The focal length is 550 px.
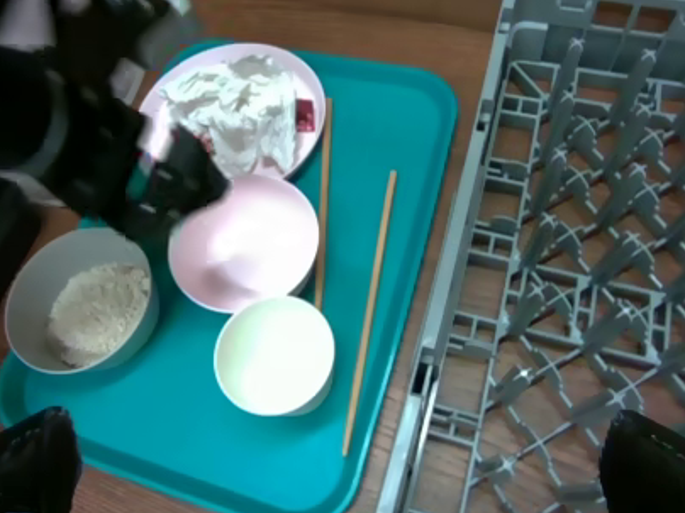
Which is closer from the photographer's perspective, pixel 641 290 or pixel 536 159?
pixel 641 290

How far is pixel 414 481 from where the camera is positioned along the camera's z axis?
0.375 metres

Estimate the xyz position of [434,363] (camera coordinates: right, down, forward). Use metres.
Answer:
(0.057, 0.066, 0.346)

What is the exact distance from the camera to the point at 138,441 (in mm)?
422

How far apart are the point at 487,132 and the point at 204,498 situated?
32.7cm

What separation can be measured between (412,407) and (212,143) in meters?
0.303

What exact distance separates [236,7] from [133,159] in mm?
387

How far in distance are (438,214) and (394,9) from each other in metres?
0.251

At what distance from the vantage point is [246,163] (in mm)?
496

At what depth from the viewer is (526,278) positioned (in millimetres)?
429

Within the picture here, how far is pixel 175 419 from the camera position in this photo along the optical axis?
42.5 centimetres

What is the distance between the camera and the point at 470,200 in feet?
1.201

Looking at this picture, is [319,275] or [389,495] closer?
[389,495]

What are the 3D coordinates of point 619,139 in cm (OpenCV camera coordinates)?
(22.1, -9.3, 43.6)

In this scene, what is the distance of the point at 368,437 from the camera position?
1.283 feet

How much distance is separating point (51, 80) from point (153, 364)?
249 mm

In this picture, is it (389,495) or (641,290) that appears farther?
(641,290)

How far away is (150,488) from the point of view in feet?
1.338

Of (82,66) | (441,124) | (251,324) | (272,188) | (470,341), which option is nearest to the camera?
(82,66)

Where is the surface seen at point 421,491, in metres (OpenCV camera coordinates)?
(0.054, 0.161, 0.382)

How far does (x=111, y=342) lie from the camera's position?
0.441m

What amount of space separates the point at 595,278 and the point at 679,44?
216 mm

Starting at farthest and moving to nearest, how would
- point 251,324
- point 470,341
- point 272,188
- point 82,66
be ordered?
point 272,188
point 470,341
point 251,324
point 82,66
